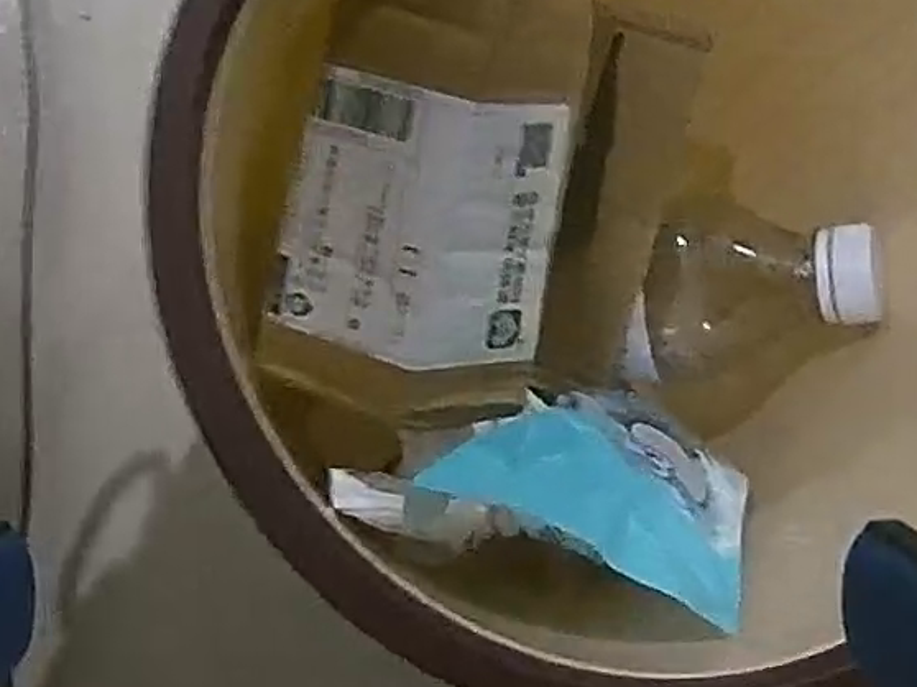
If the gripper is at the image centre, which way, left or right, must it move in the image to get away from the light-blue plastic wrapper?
left
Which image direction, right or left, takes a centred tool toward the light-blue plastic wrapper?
right
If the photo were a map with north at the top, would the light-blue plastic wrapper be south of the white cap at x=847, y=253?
yes
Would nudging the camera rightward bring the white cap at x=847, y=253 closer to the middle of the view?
yes
